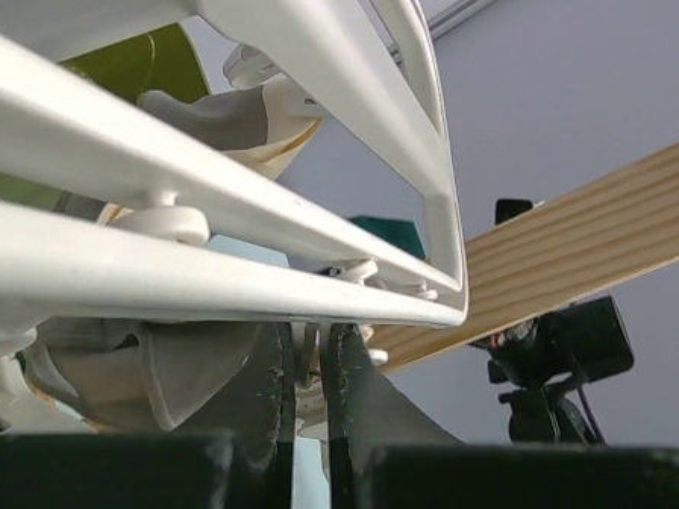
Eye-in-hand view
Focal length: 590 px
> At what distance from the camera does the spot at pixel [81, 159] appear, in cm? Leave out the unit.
6.0
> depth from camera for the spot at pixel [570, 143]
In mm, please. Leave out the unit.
840
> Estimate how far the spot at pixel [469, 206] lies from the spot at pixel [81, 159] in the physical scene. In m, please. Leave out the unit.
0.876
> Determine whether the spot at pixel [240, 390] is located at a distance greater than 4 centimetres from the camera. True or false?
True
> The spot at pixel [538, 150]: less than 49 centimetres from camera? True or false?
False
